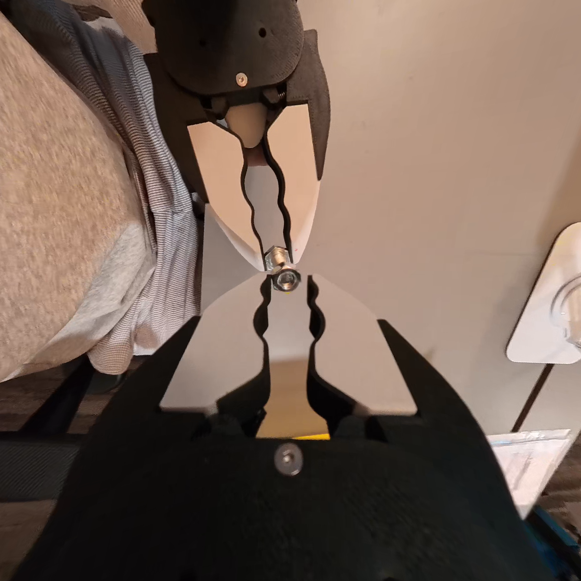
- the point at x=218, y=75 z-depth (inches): 4.9
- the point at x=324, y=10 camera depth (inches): 9.0
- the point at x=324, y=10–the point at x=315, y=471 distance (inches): 13.9
